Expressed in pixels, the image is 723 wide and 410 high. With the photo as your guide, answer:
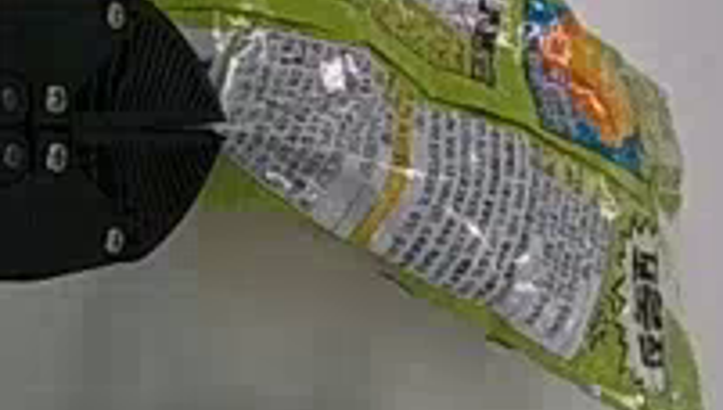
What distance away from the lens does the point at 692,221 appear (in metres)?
0.36

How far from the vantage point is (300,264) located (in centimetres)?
27.8

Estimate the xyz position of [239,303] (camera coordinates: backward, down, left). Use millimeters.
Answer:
(-265, 31, 39)

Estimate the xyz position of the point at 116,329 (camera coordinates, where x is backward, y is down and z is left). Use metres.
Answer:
(-0.247, 0.036, 0.072)

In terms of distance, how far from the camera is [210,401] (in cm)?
25.0

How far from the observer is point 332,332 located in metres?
0.27

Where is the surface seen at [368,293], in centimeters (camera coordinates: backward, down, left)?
(-28.4, 3.1, -0.4)

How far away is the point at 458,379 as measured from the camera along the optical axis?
283 millimetres

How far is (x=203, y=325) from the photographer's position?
0.846ft

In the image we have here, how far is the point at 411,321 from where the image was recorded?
286 mm

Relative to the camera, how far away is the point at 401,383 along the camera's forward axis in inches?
10.84

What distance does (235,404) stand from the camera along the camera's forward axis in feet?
0.83
